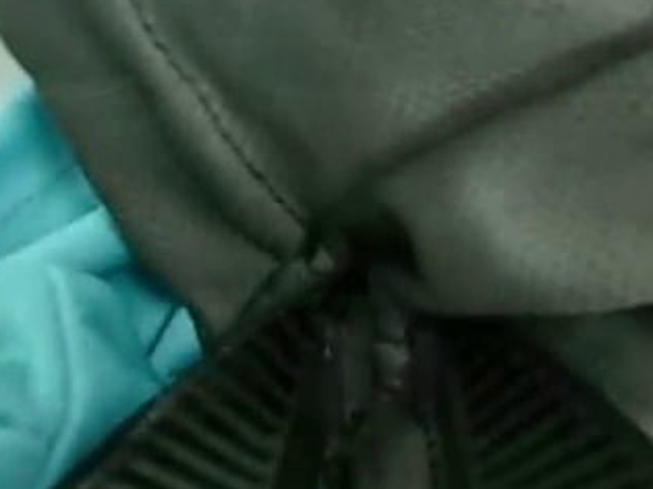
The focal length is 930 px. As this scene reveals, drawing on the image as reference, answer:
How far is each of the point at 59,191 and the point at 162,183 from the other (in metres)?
0.02

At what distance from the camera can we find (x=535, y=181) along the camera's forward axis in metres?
0.11

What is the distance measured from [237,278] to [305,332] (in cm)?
1.9

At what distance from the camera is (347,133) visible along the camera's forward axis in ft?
0.38

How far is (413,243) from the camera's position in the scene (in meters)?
0.12

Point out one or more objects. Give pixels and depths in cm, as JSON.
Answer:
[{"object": "black shirt", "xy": [562, 88], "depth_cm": 10.6}]

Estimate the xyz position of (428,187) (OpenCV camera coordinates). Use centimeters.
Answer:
(1.2, -0.7, 11.2)

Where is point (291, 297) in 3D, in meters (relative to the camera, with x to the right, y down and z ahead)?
(-0.004, 0.007, 0.124)

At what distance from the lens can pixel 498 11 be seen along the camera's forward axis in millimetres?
103

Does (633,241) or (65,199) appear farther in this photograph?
(65,199)

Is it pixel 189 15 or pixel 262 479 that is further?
pixel 189 15

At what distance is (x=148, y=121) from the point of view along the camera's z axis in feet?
0.43

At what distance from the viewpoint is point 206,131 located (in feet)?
0.41

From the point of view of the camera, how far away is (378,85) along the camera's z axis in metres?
0.11

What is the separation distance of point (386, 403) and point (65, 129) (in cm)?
5.8

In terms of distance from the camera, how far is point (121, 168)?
0.13 meters

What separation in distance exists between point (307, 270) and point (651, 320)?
1.82 inches
